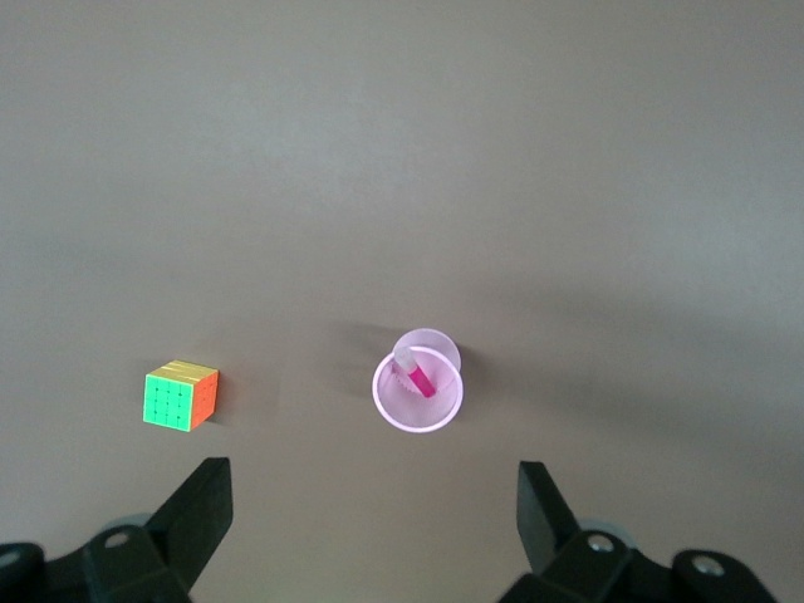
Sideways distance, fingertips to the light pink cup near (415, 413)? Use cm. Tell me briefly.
About 2.0 cm right, I think.

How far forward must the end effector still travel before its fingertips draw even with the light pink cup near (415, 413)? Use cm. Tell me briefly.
The light pink cup near (415, 413) is 35.7 cm ahead.

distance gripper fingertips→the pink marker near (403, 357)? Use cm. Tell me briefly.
31.2 cm, roughly.

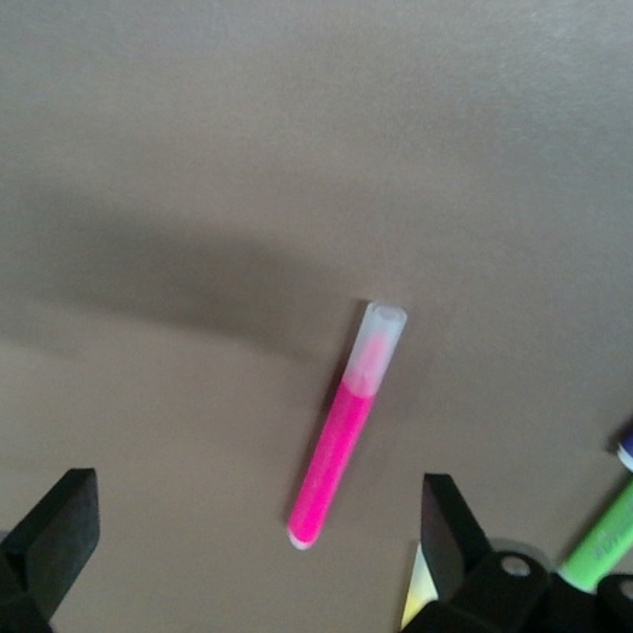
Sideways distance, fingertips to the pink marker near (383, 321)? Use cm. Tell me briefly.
About 4.4 cm right, I think.

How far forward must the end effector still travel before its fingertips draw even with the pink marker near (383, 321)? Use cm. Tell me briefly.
The pink marker near (383, 321) is 5.0 cm ahead.

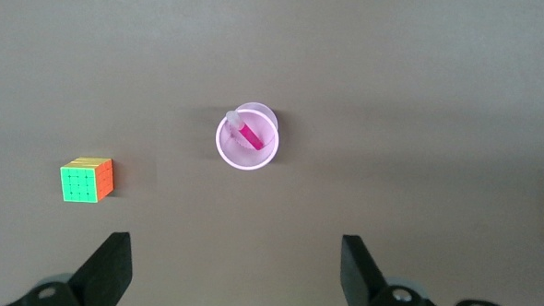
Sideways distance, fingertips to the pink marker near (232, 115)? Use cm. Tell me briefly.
About 2.7 cm left, I think.

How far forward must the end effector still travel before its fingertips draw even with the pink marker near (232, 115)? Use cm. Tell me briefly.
The pink marker near (232, 115) is 34.3 cm ahead.

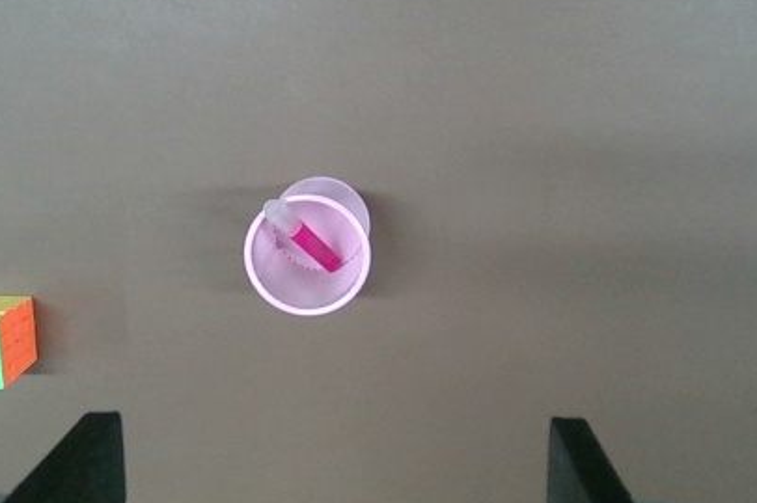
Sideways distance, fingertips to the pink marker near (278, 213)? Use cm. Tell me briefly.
About 6.4 cm left, I think.

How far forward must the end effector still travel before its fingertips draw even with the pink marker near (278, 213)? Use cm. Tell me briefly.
The pink marker near (278, 213) is 35.8 cm ahead.

